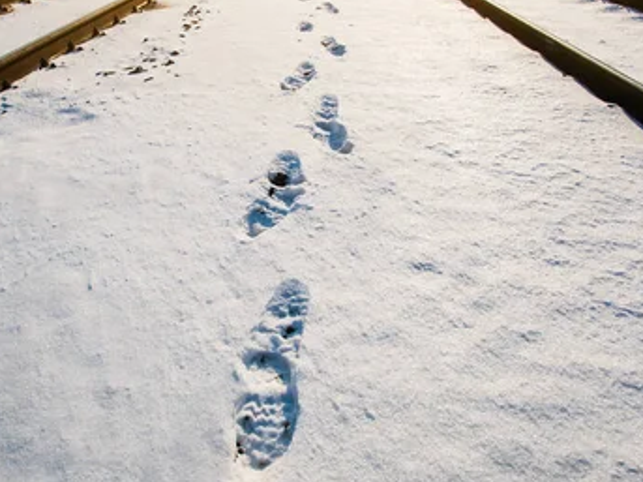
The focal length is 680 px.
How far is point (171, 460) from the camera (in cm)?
78.1
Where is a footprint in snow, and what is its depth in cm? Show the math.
Location: (270, 379)
Opposite edges: (254, 469), (289, 280)
Size in pixels = √((289 − 254)² + (469 − 280)²) = 192 px
True size ≈ 23.0 cm
Depth = focal length × true size / size in pixels = 680 × 23.0 / 192 = 81.5 cm
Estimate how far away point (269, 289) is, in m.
0.846
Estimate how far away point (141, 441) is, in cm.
78.7
